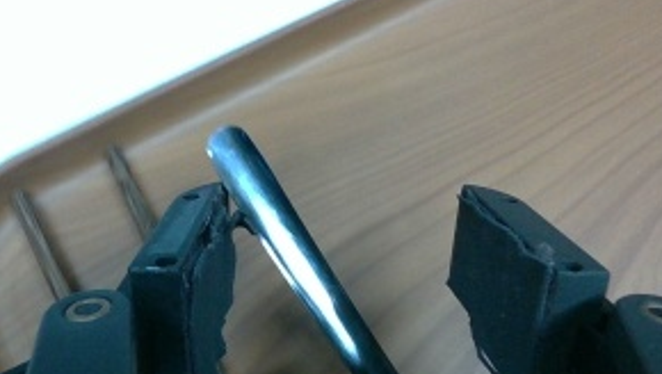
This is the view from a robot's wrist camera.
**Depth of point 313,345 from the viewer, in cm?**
Around 11.9 centimeters.

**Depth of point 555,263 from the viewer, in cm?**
Around 7.5 centimeters.

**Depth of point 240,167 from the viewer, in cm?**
Around 9.4 centimeters.

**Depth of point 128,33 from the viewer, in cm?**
Around 15.9 centimeters.

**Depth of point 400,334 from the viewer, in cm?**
Around 12.3 centimeters.

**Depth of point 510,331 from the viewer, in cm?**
Around 8.3 centimeters.

